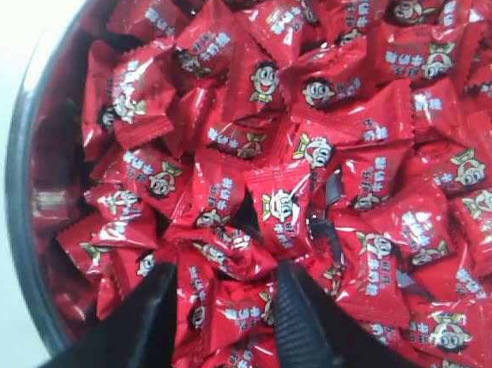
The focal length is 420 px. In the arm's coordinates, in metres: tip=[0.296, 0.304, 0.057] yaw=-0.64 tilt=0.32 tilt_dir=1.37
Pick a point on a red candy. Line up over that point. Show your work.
Red candy: at (479, 210)
Going straight down, the gripper lands at: (242, 249)
Gap right in the image ~ 0.090 m
Gap up in the image ~ 0.020 m
Image right, in the arm's axes = (cos(yaw), sin(yaw)) = (cos(-0.64), sin(-0.64)) = (0.802, -0.597)
Image up, in the arm's axes = (-sin(yaw), cos(yaw)) = (0.597, 0.802)
Move = gap right * image right + gap up * image up = 0.090 * (0.802, -0.597) + 0.020 * (0.597, 0.802) = (0.084, -0.038) m
Target = tip + move = (0.296, 0.304) + (0.084, -0.038) = (0.380, 0.266) m
Length of the move = sqrt(0.084**2 + (-0.038)**2) = 0.092 m
Lined up before moving (within 0.02 m)? 0.092 >= 0.02, so no
